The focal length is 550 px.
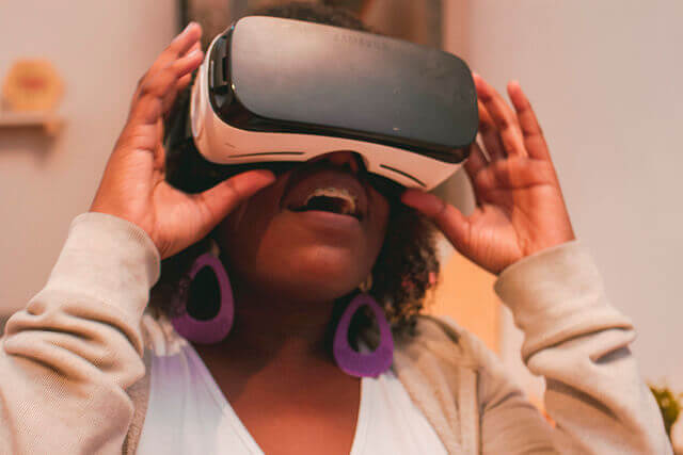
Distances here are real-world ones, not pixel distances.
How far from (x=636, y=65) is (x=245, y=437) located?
0.78m

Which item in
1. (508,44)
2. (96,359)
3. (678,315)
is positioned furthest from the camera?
(508,44)

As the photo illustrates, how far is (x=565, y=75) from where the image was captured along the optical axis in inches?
40.2

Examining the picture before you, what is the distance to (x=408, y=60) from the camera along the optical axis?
60cm

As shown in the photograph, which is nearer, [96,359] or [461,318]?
[96,359]

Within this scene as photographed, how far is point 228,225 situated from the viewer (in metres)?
0.70

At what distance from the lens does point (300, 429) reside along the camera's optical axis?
2.09ft

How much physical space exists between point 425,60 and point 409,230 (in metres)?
0.35

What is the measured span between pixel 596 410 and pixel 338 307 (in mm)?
372

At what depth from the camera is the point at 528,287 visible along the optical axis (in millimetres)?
668

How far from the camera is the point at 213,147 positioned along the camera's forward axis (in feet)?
1.99

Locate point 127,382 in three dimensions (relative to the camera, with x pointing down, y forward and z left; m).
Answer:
(0.14, 0.51, 0.20)

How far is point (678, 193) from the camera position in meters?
0.79

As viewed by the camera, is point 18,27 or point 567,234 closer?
point 567,234

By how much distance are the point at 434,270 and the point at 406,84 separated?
43 cm

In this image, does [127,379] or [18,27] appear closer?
[127,379]

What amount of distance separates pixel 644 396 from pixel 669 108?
43 centimetres

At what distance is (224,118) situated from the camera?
1.81ft

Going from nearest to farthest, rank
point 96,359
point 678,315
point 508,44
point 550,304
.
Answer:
point 96,359 < point 550,304 < point 678,315 < point 508,44

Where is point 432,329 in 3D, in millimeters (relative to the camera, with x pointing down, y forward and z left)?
(161, 862, -143)

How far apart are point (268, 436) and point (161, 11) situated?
2.73ft

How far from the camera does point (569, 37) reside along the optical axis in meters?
1.00

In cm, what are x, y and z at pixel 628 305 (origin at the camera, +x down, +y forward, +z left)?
(13, 89, -46)
